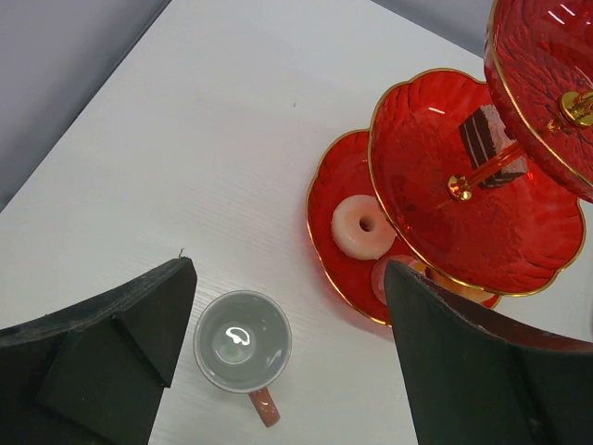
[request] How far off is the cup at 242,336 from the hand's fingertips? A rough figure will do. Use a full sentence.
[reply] The gap between the jaw tips and the cup at 242,336 is about 6 inches.
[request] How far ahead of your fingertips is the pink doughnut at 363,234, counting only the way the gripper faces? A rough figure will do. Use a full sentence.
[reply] The forward distance from the fingertips along the approach axis to the pink doughnut at 363,234 is 6 inches.
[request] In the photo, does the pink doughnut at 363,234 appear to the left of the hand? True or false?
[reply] False
